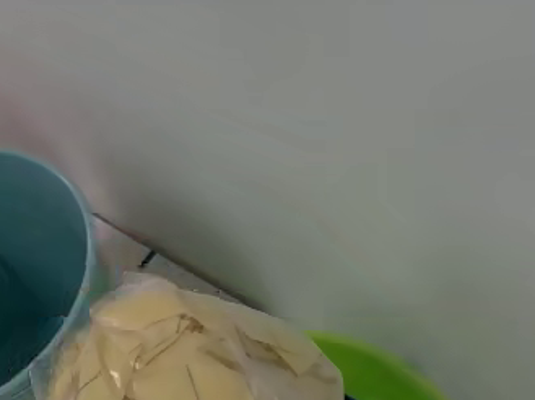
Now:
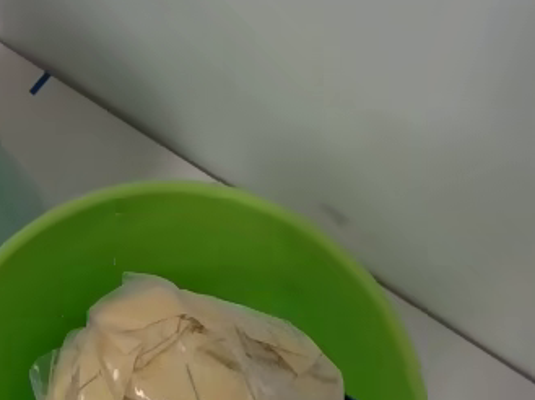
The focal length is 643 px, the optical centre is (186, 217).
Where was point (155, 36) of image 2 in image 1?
[246, 217]
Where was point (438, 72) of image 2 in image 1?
[475, 231]
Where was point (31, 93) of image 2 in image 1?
[140, 269]
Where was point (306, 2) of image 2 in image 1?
[365, 184]
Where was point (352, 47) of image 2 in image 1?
[405, 216]
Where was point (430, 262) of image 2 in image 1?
out of view
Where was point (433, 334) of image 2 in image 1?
out of view
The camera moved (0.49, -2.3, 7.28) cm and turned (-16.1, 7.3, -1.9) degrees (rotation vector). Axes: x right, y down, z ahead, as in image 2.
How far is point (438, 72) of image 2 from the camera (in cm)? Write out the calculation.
Same point in image 1: (475, 231)
Lens distortion: small
Corrected for the turn = (475, 231) rotated by (16.1, -7.3, 1.9) degrees = (391, 58)
Disparity in x = 391 − 438 = -47 px
Pixels from centre = 391 − 186 = 205 px
Depth = (focal length × move right − pixels from centre × move ahead) / disparity = (643 × 0.49 − 205 × 7.28) / (-47) = (315.07 − 1492.4) / (-47) = -1177.33 / (-47) = 25.0 cm
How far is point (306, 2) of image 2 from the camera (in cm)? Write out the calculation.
Same point in image 1: (365, 184)
Lens distortion: small
Corrected for the turn = (365, 184) rotated by (16.1, -7.3, 1.9) degrees = (290, 3)
Disparity in x = 290 − 306 = -16 px
Pixels from centre = 290 − 186 = 104 px
Depth = (focal length × move right − pixels from centre × move ahead) / disparity = (643 × 0.49 − 104 × 7.28) / (-16) = (315.07 − 757.12) / (-16) = -442.05 / (-16) = 27.6 cm
